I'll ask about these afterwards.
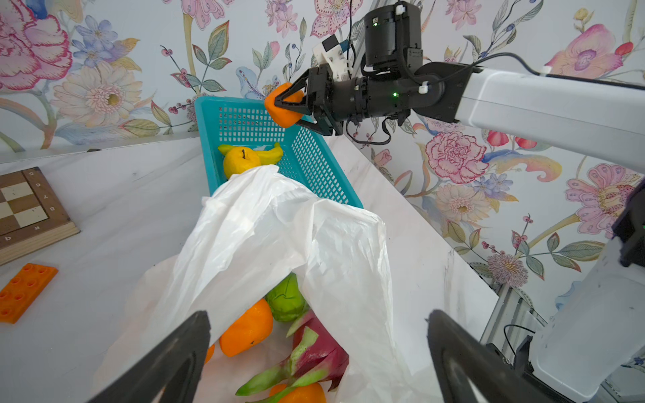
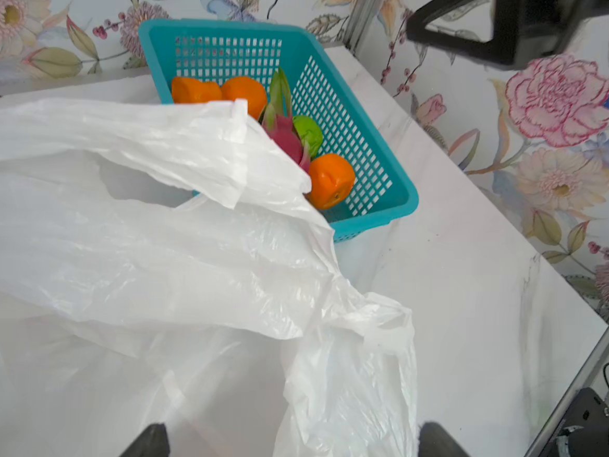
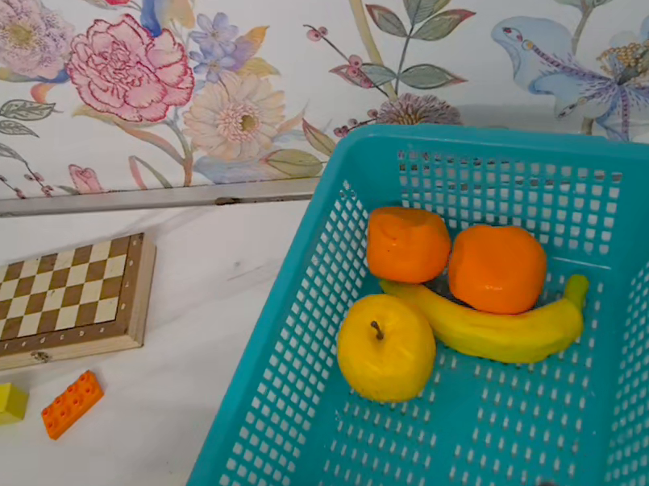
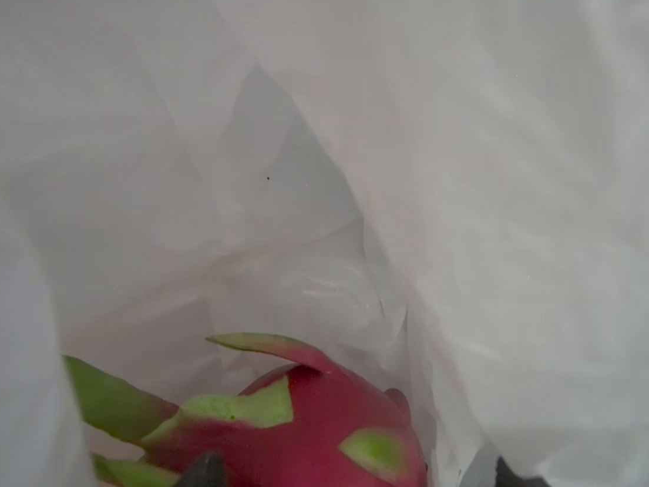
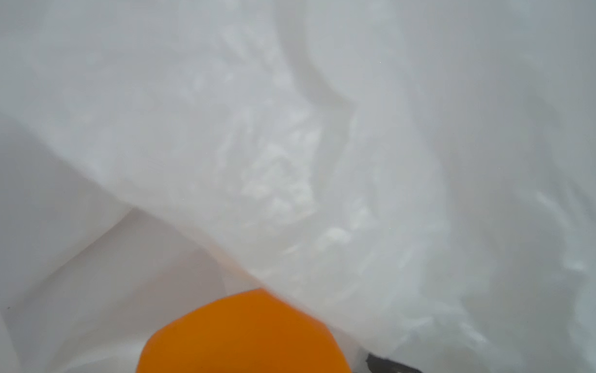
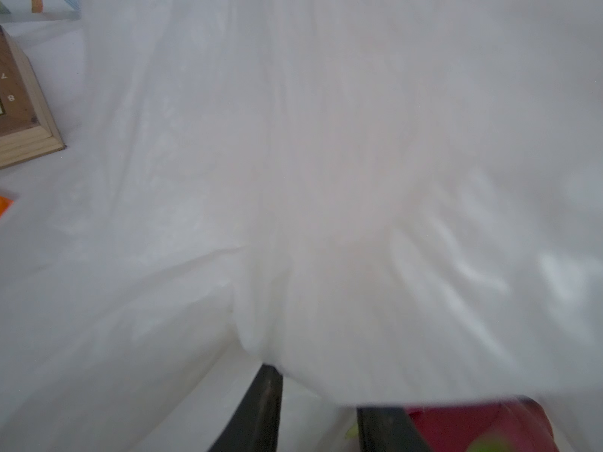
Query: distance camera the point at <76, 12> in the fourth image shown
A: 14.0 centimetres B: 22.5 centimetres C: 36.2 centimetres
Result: B
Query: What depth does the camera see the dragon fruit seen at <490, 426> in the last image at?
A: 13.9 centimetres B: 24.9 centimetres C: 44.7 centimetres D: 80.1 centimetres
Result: A
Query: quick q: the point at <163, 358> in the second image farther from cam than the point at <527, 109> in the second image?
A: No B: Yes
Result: A
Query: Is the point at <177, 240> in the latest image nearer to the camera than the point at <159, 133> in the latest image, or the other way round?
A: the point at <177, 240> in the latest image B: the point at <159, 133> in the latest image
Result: A
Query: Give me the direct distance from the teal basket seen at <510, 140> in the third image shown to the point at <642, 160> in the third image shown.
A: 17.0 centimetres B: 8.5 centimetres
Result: B
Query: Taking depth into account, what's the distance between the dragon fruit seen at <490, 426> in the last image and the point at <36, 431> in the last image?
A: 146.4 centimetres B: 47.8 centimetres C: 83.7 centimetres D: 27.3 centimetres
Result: D
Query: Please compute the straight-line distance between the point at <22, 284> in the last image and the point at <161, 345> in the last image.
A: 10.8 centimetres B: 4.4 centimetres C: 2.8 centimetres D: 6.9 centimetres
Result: A
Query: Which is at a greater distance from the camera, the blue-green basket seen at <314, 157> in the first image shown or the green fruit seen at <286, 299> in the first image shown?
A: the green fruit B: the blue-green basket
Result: B
